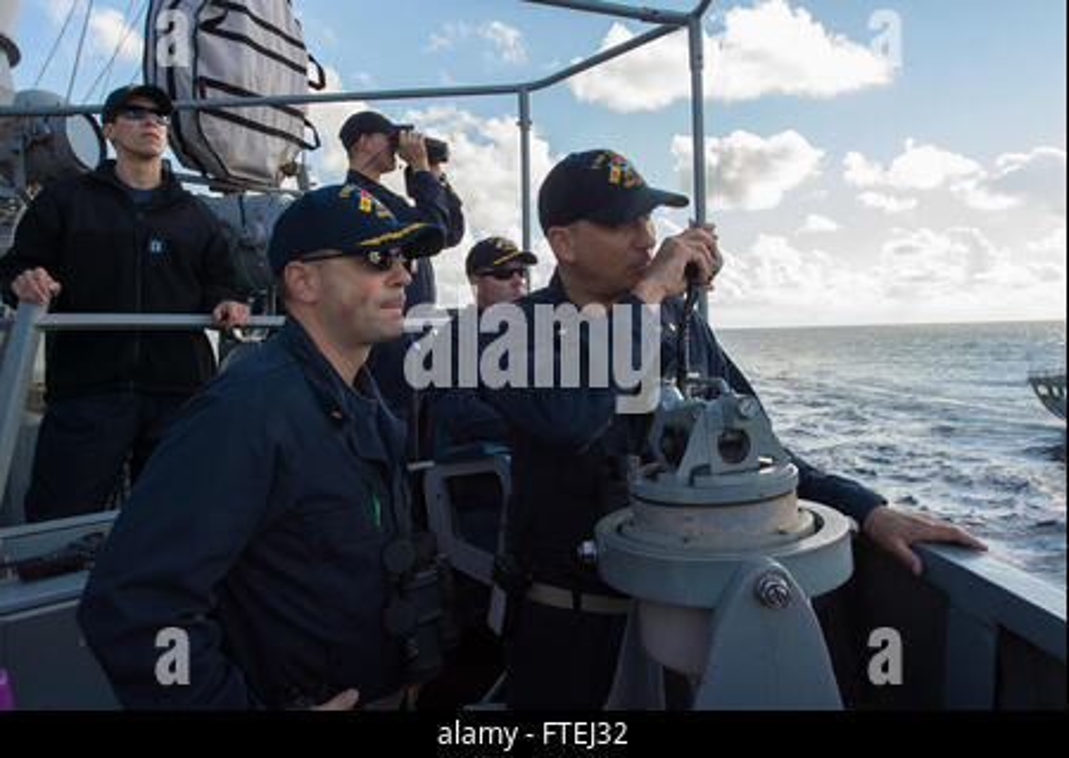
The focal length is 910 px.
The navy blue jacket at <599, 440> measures 0.6 m across.
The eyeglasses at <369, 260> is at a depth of 1.3 m.
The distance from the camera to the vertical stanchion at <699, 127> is 1.9 m.
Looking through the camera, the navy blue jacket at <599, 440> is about 1.4 m away.
